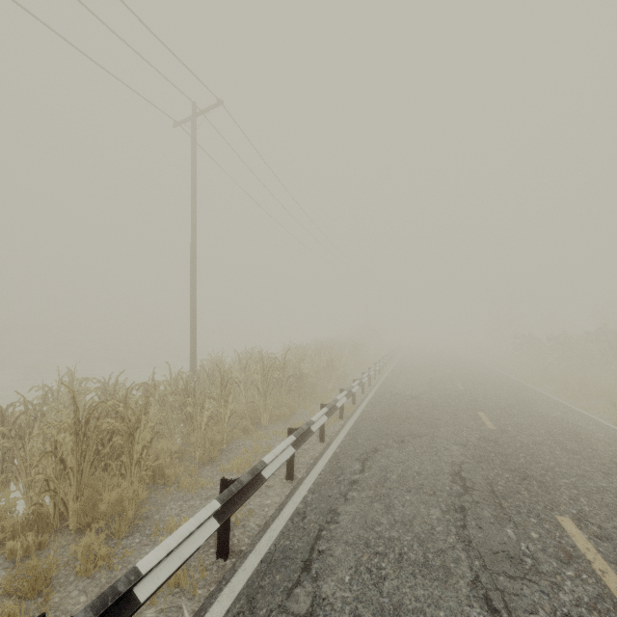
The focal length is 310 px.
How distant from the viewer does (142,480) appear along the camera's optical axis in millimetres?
4680

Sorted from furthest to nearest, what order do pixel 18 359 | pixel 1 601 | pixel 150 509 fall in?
1. pixel 18 359
2. pixel 150 509
3. pixel 1 601

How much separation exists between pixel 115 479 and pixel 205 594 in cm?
202

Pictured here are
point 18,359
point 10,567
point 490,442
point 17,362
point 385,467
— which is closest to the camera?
point 10,567

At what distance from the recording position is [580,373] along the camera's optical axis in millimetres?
20156

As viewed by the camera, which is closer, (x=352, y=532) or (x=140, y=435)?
(x=352, y=532)

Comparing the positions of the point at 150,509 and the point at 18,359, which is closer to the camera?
the point at 150,509

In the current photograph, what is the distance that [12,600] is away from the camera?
120 inches

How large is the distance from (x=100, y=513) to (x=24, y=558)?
774 mm

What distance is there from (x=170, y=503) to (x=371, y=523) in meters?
3.06

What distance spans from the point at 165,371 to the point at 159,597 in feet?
61.1

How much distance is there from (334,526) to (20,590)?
11.1ft

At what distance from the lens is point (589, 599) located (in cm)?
295

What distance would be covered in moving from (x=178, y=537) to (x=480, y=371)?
71.9 feet

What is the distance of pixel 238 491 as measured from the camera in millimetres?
3428

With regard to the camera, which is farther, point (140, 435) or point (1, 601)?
point (140, 435)

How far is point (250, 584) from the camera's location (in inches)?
123

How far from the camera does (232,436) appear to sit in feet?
25.0

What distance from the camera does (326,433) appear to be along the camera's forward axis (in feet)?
26.6

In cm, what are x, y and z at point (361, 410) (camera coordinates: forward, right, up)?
(1002, 171, -330)

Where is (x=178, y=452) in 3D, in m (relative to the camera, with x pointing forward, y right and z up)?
(6.30, -2.65, -2.95)

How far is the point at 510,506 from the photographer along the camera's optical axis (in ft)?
14.7
